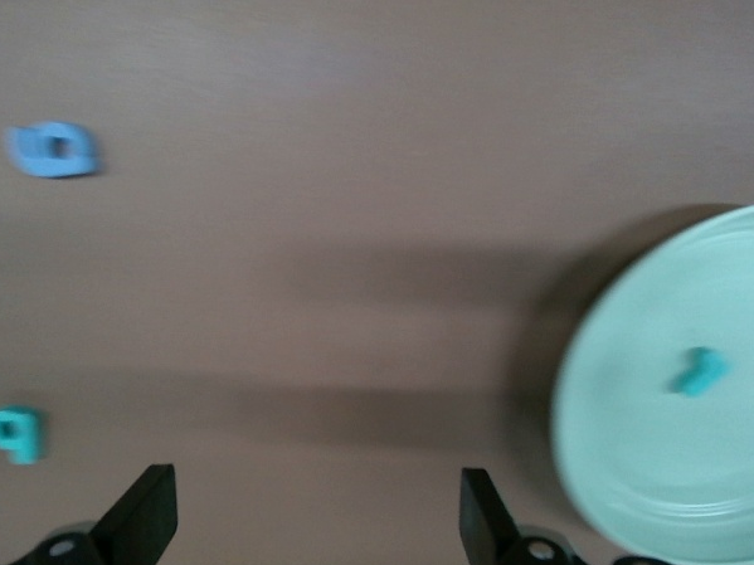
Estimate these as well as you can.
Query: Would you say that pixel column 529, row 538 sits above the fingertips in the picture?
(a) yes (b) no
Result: b
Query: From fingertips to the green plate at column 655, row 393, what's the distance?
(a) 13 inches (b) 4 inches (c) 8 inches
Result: c
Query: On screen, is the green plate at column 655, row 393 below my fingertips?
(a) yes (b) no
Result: b
